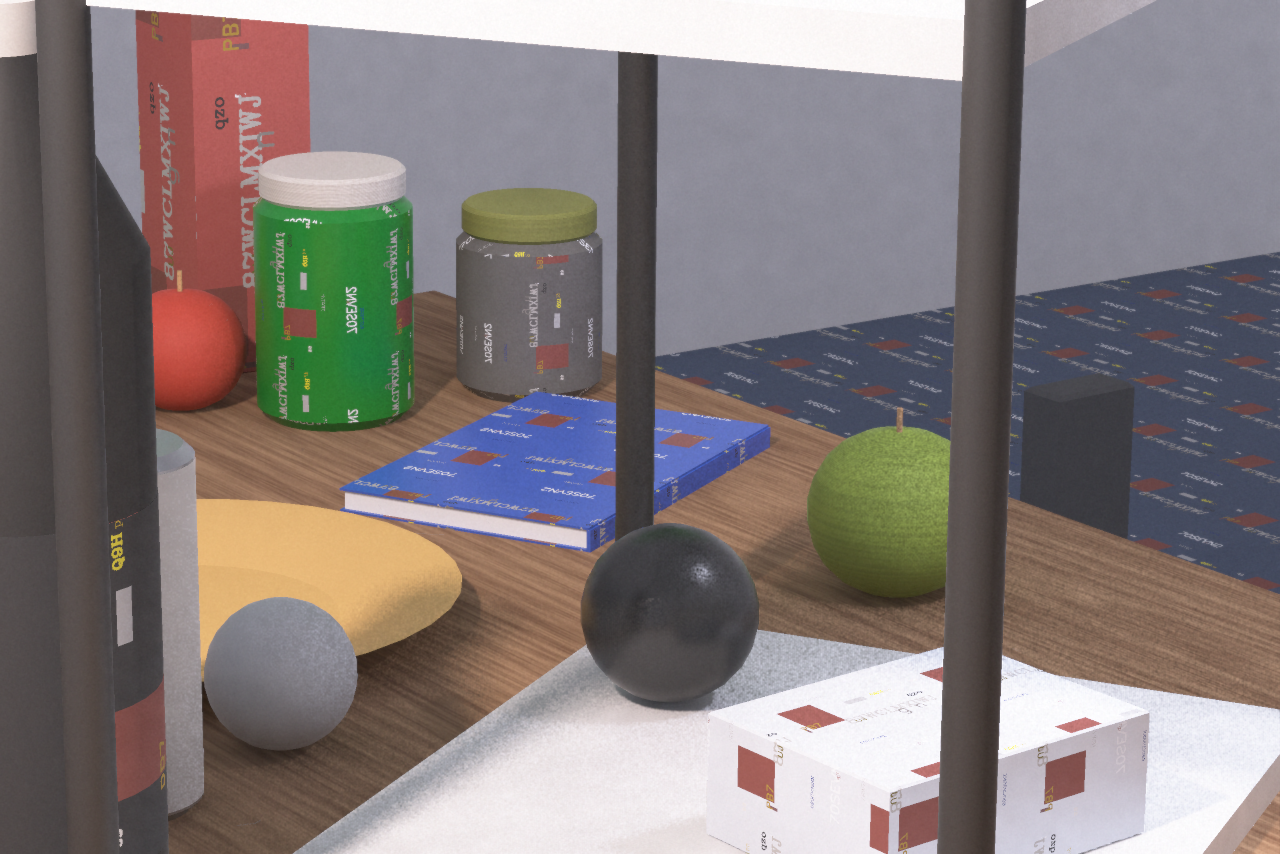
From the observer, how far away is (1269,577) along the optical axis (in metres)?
4.213

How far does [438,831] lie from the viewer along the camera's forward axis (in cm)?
122.6

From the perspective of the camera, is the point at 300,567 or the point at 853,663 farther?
the point at 300,567

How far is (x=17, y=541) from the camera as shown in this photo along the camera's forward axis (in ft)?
3.545

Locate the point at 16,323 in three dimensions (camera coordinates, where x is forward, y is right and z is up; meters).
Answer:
(1.063, -0.184, 0.030)

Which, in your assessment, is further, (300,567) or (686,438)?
(686,438)

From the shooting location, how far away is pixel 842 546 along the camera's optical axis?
1.491 m

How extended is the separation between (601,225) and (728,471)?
132.92 inches

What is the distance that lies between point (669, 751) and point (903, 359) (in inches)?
152.68

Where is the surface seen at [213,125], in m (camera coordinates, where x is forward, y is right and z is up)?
(1.812, -0.214, 0.151)

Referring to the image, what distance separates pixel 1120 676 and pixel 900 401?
352.1 centimetres

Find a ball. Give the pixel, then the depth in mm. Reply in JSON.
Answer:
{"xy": [669, 612], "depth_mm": 1311}

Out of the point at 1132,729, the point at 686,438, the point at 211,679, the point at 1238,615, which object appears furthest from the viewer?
the point at 686,438

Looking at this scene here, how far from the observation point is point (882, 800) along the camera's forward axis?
1.148 metres

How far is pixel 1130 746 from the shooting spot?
3.983 feet

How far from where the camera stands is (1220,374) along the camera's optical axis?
200.34 inches

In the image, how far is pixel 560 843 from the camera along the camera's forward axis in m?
1.216

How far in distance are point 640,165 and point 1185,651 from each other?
298 mm
